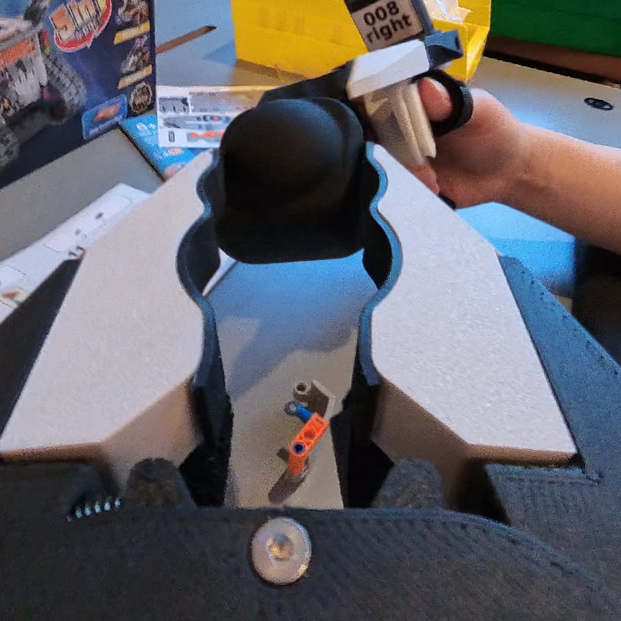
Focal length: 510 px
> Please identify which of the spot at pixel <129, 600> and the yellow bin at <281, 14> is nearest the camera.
Comparing how far the spot at pixel <129, 600> and the yellow bin at <281, 14> are from the camera, the nearer is the spot at pixel <129, 600>.
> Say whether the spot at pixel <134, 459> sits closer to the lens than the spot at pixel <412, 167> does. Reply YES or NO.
YES
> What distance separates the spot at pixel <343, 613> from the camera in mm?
The range from the camera to the spot at pixel <343, 613> is 53 mm.
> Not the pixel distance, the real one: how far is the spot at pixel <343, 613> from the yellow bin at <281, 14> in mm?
A string stretched from the spot at pixel <343, 613> to the yellow bin at <281, 14> would measure 591 mm.
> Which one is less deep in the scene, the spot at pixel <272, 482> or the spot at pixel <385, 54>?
Of the spot at pixel <272, 482> and the spot at pixel <385, 54>, the camera is closer to the spot at pixel <385, 54>.
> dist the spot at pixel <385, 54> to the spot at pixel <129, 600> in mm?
Going straight from the spot at pixel <385, 54> to the spot at pixel <129, 600> covers 208 mm.
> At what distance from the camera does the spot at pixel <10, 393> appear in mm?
Judging by eye, the spot at pixel <10, 393> is 73 mm from the camera.
